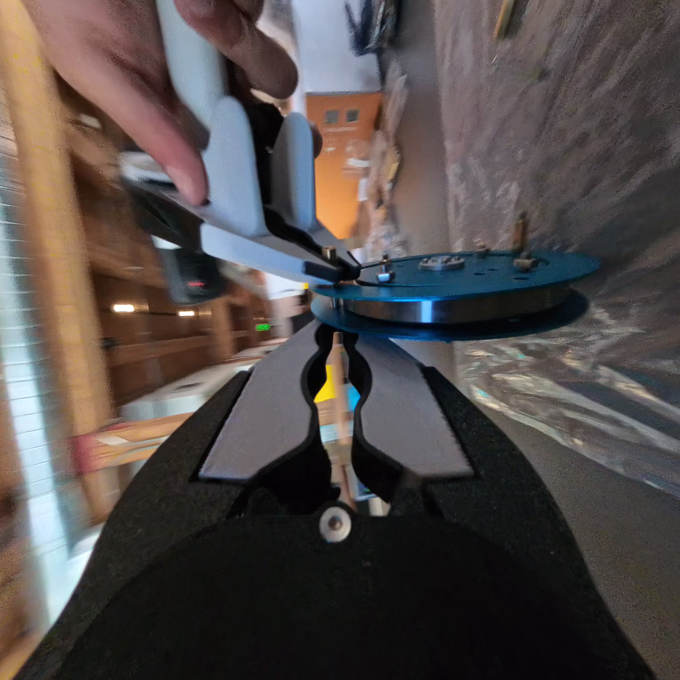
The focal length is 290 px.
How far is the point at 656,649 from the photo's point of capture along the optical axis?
0.12 m

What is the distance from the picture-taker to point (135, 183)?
5.48 inches

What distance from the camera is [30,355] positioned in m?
2.01

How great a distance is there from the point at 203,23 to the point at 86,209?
506.5 cm

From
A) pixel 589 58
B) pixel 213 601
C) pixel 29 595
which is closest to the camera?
pixel 213 601

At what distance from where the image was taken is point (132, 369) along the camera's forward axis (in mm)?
4251

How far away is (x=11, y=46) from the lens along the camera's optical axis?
2204mm

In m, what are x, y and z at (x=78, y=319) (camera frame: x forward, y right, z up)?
(2.455, -2.251, 0.175)

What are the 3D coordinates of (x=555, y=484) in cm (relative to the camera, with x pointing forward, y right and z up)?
(15.9, 12.0, -8.0)

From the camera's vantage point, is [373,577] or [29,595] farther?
[29,595]

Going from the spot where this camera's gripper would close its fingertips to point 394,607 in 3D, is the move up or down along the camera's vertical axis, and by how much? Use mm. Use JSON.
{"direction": "down", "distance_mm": 54}

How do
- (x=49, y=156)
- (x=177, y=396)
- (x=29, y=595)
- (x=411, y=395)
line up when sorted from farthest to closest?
(x=177, y=396) > (x=49, y=156) > (x=29, y=595) > (x=411, y=395)

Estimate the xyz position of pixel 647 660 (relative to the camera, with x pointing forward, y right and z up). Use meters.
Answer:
(0.124, 0.134, -0.139)

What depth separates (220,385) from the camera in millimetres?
4876

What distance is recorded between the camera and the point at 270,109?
0.15 m

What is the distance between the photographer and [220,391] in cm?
8.6

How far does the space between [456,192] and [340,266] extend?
0.15 m

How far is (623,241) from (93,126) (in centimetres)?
586.0

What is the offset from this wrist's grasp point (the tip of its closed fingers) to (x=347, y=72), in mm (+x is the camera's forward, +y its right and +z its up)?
(159, 9, 279)

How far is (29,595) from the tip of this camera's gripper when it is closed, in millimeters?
3340

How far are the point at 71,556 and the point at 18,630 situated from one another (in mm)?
998

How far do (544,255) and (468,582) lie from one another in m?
0.13

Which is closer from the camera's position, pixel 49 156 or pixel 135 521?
pixel 135 521

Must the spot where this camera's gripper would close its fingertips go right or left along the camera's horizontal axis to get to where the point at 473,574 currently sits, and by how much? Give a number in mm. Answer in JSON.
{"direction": "right", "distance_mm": 21}

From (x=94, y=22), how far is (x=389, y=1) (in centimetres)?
25.4

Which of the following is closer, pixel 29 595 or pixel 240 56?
pixel 240 56

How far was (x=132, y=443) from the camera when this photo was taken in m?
2.48
